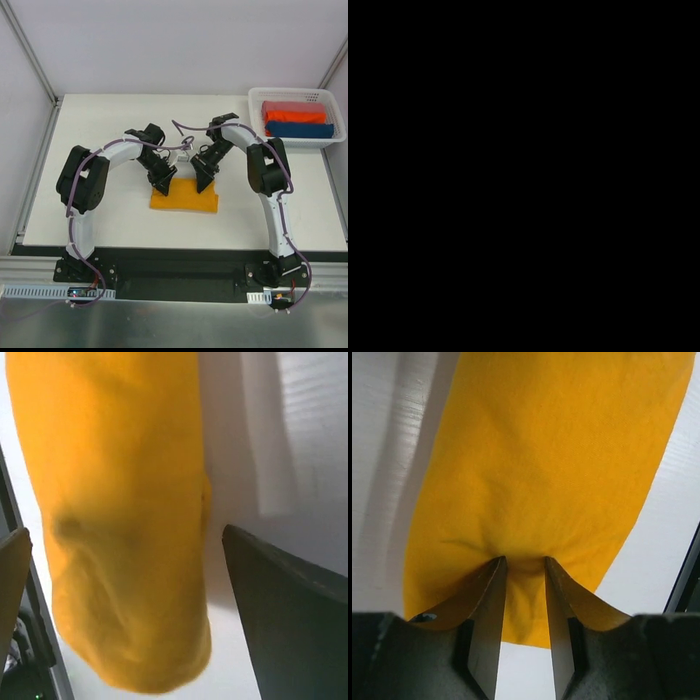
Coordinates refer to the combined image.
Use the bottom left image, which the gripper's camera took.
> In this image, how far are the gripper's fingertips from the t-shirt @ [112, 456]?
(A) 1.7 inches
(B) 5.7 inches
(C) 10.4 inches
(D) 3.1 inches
A
